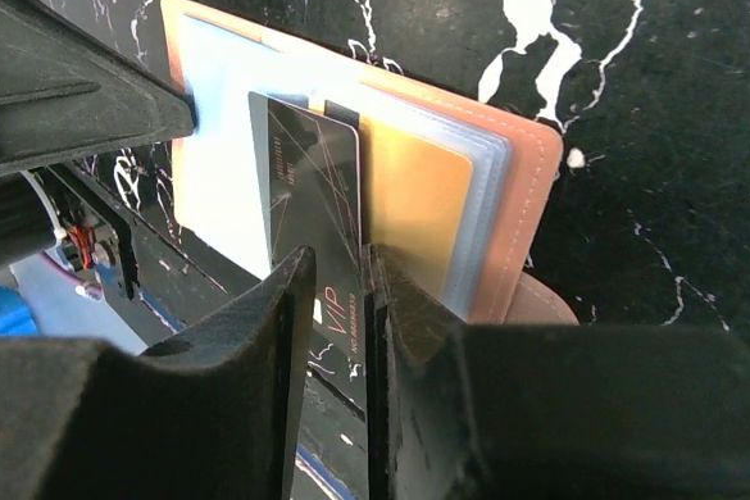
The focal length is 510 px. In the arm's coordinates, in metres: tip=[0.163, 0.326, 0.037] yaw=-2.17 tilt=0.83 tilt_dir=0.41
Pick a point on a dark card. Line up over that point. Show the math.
Dark card: at (314, 205)
Spot straight below the gripper: (360, 240)
Gap right in the image ≈ -0.020 m
Gap up in the image ≈ 0.004 m
Image right, in the arm's axes = (cos(yaw), sin(yaw)) = (cos(-2.17), sin(-2.17)) = (-0.564, -0.826)
Image up, in the arm's axes = (-sin(yaw), cos(yaw)) = (0.826, -0.564)
Move = gap right * image right + gap up * image up = -0.020 * (-0.564, -0.826) + 0.004 * (0.826, -0.564) = (0.015, 0.014) m
Goal = tip + move = (0.163, 0.326) + (0.015, 0.014) = (0.178, 0.340) m
Distance to move = sqrt(0.015^2 + 0.014^2) = 0.021 m
Lined up before the move (within 0.02 m)? 0.021 >= 0.02, so no
